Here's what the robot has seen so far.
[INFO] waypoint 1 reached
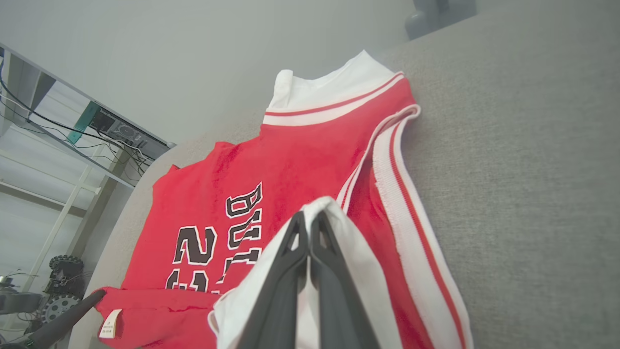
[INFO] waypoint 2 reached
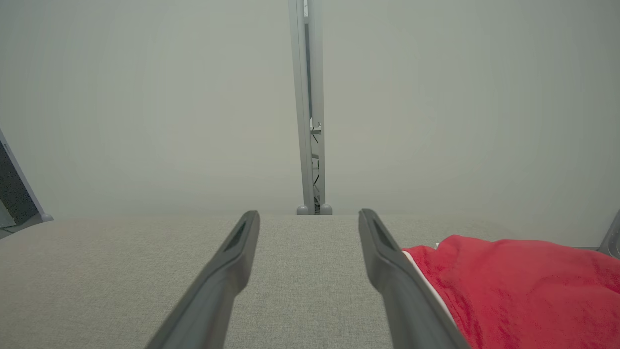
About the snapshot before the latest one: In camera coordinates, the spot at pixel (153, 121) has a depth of 91.9 centimeters.
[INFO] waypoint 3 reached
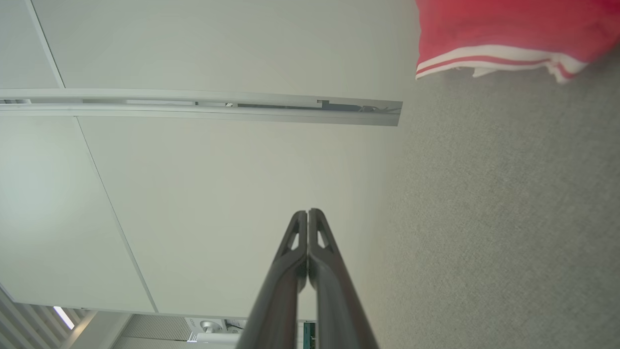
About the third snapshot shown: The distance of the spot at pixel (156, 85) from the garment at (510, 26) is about 83.2 centimeters.
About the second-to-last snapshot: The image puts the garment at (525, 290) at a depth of 21.9 centimeters.
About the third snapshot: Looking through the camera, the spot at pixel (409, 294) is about 32.0 centimeters away.
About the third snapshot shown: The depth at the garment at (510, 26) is 15.0 centimeters.
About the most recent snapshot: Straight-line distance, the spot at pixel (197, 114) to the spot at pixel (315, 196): 45.8 centimeters.
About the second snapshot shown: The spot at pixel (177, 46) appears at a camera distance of 67.1 centimeters.
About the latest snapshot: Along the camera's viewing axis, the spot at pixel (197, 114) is 75.7 centimeters out.
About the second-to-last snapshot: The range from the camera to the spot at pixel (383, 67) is 65.9 centimeters.
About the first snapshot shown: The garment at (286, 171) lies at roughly 21.3 centimeters from the camera.
